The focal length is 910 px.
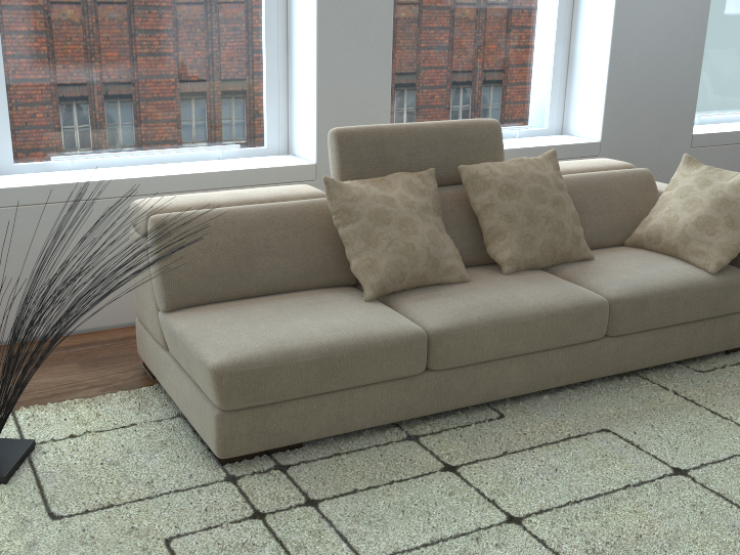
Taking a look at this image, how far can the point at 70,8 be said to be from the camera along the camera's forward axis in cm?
393

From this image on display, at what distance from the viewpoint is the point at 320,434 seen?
2965mm

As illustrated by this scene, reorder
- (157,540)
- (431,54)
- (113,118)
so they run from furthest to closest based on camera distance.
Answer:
(431,54)
(113,118)
(157,540)

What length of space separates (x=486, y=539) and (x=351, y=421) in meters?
0.68

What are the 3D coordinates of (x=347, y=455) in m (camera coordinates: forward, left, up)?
(2.94, 0.07, -0.58)

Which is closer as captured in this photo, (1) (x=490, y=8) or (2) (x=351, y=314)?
(2) (x=351, y=314)

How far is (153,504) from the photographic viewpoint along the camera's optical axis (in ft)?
8.57

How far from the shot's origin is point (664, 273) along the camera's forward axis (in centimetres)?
368

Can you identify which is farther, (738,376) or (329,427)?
(738,376)

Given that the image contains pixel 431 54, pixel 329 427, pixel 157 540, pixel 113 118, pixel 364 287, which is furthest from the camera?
pixel 431 54

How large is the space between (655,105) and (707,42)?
2.77 feet

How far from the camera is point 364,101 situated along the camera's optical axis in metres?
4.36

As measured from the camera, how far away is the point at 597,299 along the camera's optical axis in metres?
3.42

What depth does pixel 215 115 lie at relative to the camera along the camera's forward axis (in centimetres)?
437

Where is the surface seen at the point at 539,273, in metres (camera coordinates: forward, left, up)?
(3.65, -0.67, 0.01)

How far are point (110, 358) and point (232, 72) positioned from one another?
153cm

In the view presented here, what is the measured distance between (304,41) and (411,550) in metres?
2.63

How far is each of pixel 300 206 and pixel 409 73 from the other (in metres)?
1.66

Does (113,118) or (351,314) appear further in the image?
(113,118)

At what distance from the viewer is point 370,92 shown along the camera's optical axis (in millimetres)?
4357

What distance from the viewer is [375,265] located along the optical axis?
331 centimetres

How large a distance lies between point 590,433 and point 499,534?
2.43ft

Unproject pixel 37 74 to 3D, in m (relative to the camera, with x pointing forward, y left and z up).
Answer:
(3.93, 1.45, 0.89)
